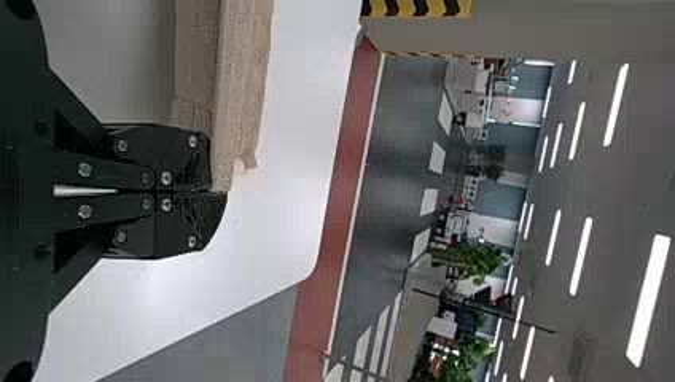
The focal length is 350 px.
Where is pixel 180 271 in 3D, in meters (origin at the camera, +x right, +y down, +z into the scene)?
(-0.178, 0.090, 0.377)

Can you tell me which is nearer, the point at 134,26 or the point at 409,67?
the point at 134,26

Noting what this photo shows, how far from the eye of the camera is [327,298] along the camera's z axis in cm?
301.2

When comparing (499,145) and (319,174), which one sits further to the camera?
(499,145)

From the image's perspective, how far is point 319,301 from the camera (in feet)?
9.353

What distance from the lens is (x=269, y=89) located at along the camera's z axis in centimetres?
45.9

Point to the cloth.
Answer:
(226, 88)

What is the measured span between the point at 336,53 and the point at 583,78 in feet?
31.478

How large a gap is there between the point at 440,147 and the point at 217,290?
7.228 metres

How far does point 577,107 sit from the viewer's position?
8.062m

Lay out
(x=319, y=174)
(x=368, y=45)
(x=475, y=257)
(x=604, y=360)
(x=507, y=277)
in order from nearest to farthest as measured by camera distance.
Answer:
(x=319, y=174) < (x=368, y=45) < (x=604, y=360) < (x=475, y=257) < (x=507, y=277)

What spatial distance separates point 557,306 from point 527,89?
798.9 centimetres

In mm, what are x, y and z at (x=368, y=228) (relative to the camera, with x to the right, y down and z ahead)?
(277, 417, 3716)

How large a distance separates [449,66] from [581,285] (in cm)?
425.4

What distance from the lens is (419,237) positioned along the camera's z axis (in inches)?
276.21

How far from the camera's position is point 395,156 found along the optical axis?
418.4 cm

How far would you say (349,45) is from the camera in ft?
2.121

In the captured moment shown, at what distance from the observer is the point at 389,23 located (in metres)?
2.422
